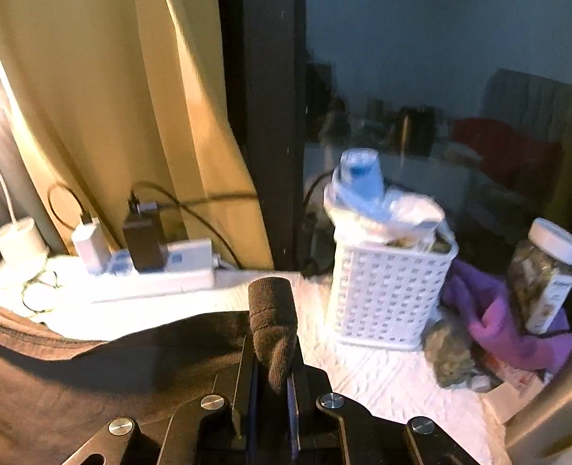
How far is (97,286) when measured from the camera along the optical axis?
0.975 ft

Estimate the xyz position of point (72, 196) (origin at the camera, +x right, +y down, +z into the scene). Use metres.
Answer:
(-0.262, -0.054, 0.292)

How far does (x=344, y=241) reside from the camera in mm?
213

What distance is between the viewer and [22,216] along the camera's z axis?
1.113 feet

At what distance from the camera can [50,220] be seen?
35.7 centimetres

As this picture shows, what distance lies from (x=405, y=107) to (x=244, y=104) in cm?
17.4

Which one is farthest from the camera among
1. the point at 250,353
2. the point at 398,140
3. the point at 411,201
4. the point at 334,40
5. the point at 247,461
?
the point at 398,140

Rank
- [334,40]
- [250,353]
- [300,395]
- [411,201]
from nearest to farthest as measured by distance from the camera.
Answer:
[300,395], [250,353], [411,201], [334,40]

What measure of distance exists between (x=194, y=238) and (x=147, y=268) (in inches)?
3.03

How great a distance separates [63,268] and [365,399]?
0.44 metres

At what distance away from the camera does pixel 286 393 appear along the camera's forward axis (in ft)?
0.28

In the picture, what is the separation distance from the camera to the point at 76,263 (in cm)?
37.0

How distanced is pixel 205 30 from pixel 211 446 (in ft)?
0.80

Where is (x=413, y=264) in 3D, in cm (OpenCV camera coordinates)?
(9.5, 2.2, 20.4)

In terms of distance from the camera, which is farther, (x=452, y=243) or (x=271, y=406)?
(x=452, y=243)

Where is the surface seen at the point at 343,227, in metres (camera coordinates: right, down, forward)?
(0.043, -0.004, 0.220)

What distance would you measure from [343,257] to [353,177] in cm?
6.1

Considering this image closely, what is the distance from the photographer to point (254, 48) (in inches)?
10.06

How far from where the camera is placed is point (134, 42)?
226 mm

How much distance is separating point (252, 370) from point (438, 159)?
1.076ft

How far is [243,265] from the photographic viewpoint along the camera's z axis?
1.176 ft

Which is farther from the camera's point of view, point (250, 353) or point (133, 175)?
point (133, 175)
